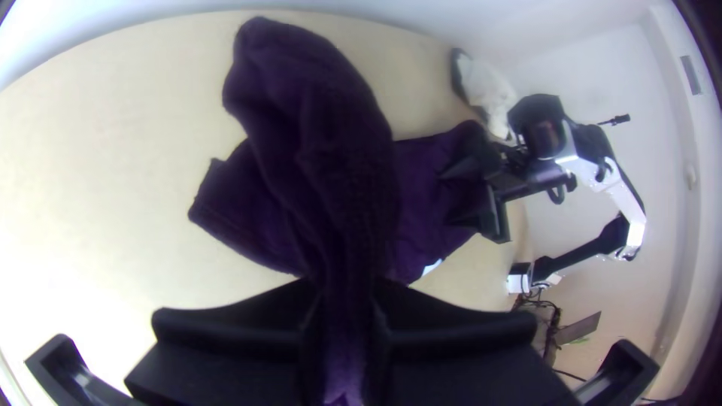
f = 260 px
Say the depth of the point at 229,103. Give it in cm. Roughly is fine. Depth: 24 centimetres.
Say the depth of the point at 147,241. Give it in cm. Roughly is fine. Depth: 18 centimetres.
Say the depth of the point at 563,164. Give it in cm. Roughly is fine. Depth: 23 centimetres.
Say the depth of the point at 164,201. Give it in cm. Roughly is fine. Depth: 20 centimetres.
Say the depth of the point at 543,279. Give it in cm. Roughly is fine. Depth: 49 centimetres.
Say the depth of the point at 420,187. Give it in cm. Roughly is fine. Depth: 36 centimetres.
